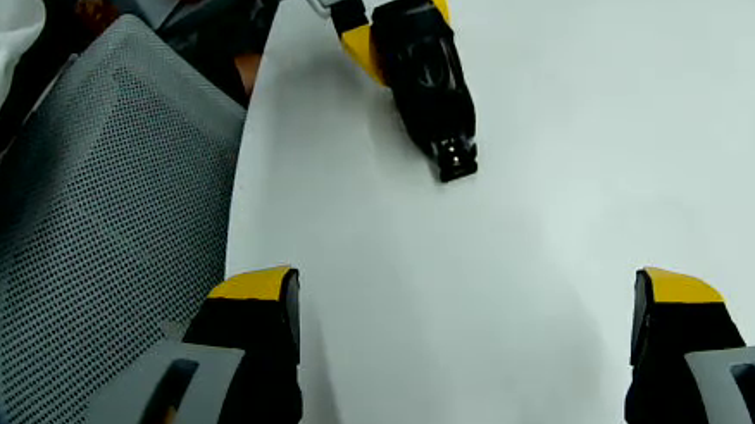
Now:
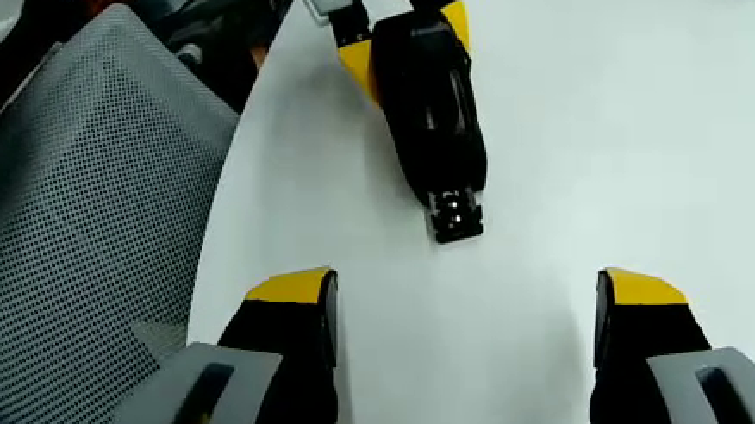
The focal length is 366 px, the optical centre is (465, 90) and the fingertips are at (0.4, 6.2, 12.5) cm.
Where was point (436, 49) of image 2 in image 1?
[427, 24]
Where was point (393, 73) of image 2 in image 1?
[392, 48]
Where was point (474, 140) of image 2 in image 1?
[464, 95]
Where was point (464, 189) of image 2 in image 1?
[459, 136]
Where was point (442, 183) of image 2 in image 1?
[440, 134]
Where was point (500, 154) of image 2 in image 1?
[486, 110]
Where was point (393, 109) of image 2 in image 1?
[398, 74]
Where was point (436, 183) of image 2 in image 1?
[436, 134]
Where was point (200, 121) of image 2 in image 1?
[211, 117]
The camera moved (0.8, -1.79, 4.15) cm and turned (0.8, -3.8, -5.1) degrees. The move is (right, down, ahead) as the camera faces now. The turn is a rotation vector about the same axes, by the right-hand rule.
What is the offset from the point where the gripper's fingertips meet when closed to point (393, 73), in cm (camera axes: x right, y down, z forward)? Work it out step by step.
In image 1: (392, 48)
Lens distortion: small
With the camera's turn undone = (392, 48) rotated by (-0.8, 3.8, 5.1) degrees = (421, 48)
Parallax in x = 421 − 393 = 28 px
Pixels from centre = 421 − 465 = -44 px
Depth = (focal length × move right − pixels from centre × move ahead) ÷ parallax = (366 × 0.8 − (-44) × 4.15) ÷ 28 = (292.8 − (-182.6)) ÷ 28 = 475.4 ÷ 28 = 17.0 cm
Right of the camera = (x − centre x) × depth ÷ focal length = (393 − 465) × 17.0 ÷ 366 = -3.3 cm
Down from the camera = (y − centre y) × depth ÷ focal length = (73 − 90) × 17.0 ÷ 366 = -0.8 cm
From the fingertips = (right, down, depth) − fingertips = (-3.3, -0.8, 17.0) − (0.4, 6.2, 12.5) = (-3.7, -7.0, 4.5) cm
If I closed now, would that point be between the fingertips? no
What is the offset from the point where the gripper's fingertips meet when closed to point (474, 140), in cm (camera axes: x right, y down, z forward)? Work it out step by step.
In image 1: (464, 95)
Lens distortion: small
With the camera's turn undone = (464, 95) rotated by (-0.8, 3.8, 5.1) degrees = (488, 101)
Parallax in y = 101 − 140 = -39 px
Pixels from centre = 101 − 90 = 11 px
Depth = (focal length × move down − pixels from centre × move ahead) ÷ parallax = (366 × (-1.79) − 11 × 4.15) ÷ (-39) = (-655.14 − 45.65) ÷ (-39) = -700.79 ÷ (-39) = 18.0 cm
Right of the camera = (x − centre x) × depth ÷ focal length = (474 − 465) × 18.0 ÷ 366 = 0.4 cm
Down from the camera = (y − centre y) × depth ÷ focal length = (140 − 90) × 18.0 ÷ 366 = 2.5 cm
From the fingertips = (right, down, depth) − fingertips = (0.4, 2.5, 18.0) − (0.4, 6.2, 12.5) = (0.0, -3.7, 5.5) cm
If I closed now, would that point be between the fingertips? no
